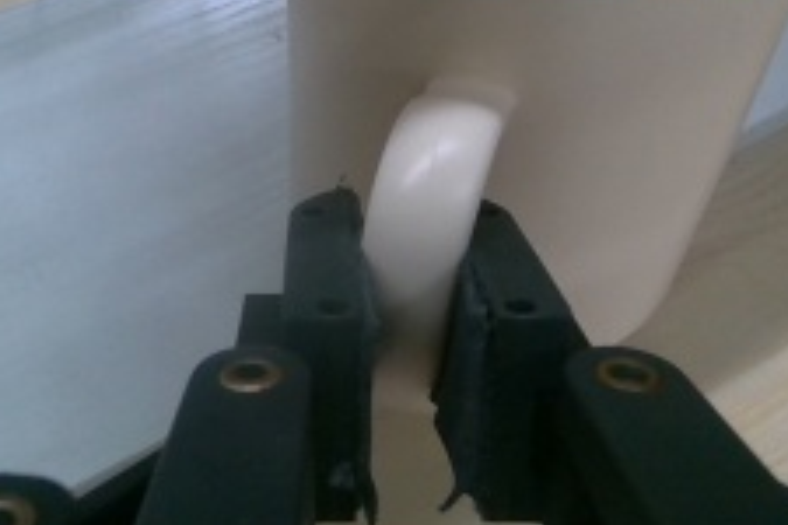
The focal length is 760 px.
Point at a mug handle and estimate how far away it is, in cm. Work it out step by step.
Position in the image: (450, 124)
Edge pixels: (369, 212), (466, 240)
Size in the image = sqrt((466 - 369)**2 + (240 - 212)**2) = 101 px
Physical size ~ 1.2 cm
Depth = focal length * physical size / size in the image = 760 * 1.2 / 101 = 9.0 cm
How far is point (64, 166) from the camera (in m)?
0.205
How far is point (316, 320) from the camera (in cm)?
7.8
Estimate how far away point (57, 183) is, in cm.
20.2
